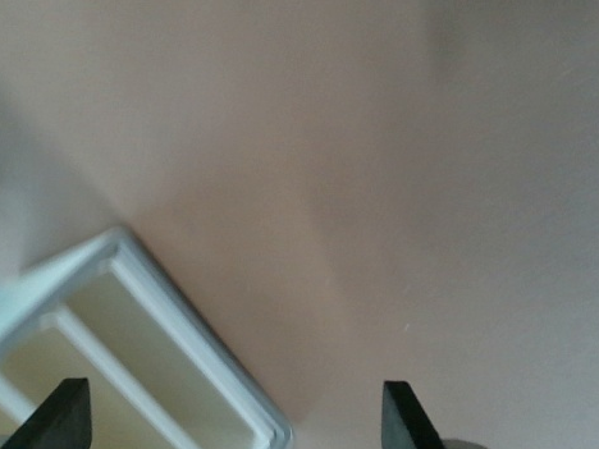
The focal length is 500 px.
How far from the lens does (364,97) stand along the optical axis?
0.241 meters

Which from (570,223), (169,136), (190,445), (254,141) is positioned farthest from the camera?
(190,445)

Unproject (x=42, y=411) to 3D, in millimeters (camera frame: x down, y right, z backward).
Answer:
(48, -66, -124)

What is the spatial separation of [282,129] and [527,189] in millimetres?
128

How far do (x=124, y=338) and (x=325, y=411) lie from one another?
19.4cm

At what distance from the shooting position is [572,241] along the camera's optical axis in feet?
0.769

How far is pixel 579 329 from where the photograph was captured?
10.34 inches

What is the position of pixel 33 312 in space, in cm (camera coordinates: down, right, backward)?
(6.7, -20.1, -36.2)

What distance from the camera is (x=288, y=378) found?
1.498 ft

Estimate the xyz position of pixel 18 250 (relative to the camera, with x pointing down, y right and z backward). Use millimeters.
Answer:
(33, -362, -614)

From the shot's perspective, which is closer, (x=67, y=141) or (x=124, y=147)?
(x=124, y=147)

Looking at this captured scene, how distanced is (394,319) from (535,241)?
11.4cm

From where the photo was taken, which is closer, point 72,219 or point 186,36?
point 186,36

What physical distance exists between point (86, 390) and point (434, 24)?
0.187 meters

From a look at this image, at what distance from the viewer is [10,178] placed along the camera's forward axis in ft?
1.616

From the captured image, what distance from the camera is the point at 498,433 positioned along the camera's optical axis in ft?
1.150

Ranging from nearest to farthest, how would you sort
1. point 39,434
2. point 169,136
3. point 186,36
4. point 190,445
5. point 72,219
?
point 39,434
point 186,36
point 169,136
point 190,445
point 72,219

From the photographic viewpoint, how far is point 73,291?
1.291ft

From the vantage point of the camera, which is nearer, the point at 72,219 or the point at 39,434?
the point at 39,434

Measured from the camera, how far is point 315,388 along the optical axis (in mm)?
443

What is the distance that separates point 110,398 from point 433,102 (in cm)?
35.3

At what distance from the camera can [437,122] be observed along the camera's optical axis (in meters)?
0.230

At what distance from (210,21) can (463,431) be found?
32.8 cm
